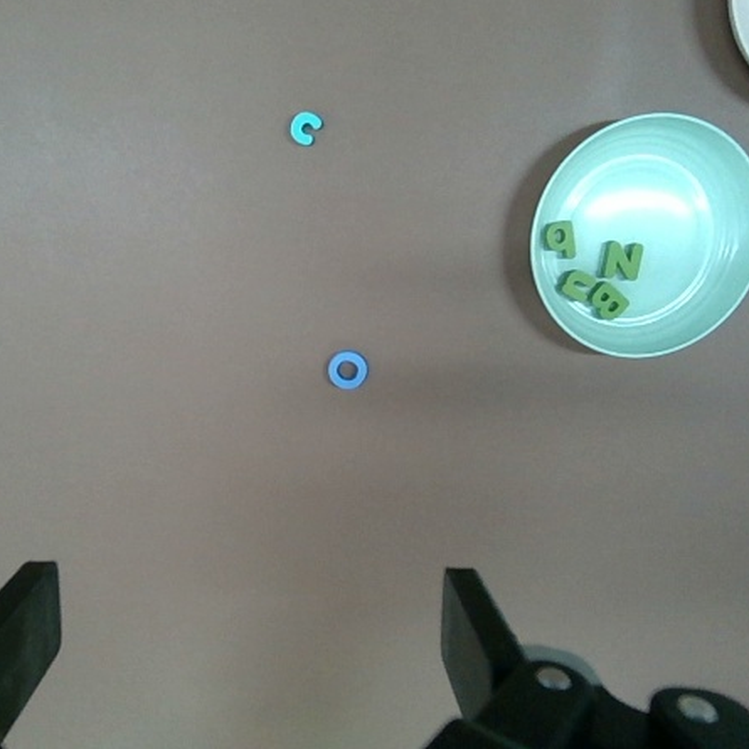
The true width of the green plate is twenty centimetres.
